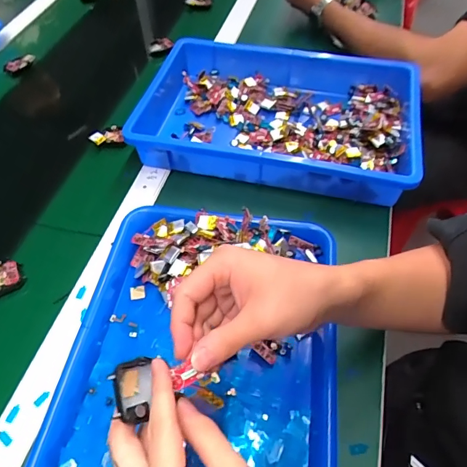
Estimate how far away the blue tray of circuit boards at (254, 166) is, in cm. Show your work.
Edge pixels: (125, 122), (422, 160)
Actual size ≈ 43.8 cm
Size in the image = √((422 − 125)² + (160 − 122)²) = 299 px
Focal length ≈ 410 px
Distance from the camera = focal length × actual size / size in the image = 410 × 43.8 / 299 = 60.1 cm
